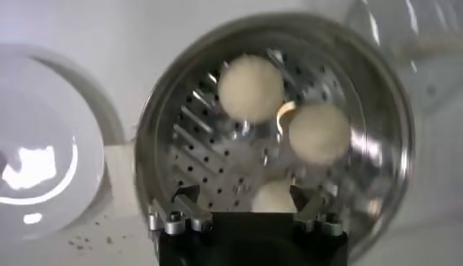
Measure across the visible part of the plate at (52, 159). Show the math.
Actual span ≈ 28.8 cm
Edge pixels: (52, 70), (52, 231)
Span in pixels = 231 - 70 = 161 px
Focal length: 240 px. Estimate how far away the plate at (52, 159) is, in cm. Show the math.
Depth = focal length · actual span / span in pixels = 240 · 28.8 / 161 = 42.9 cm
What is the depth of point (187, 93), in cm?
28.4
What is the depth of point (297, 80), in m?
0.30
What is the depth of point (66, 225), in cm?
44.5
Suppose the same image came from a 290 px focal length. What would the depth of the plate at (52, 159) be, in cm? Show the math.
Depth = focal length · actual span / span in pixels = 290 · 28.8 / 161 = 51.9 cm
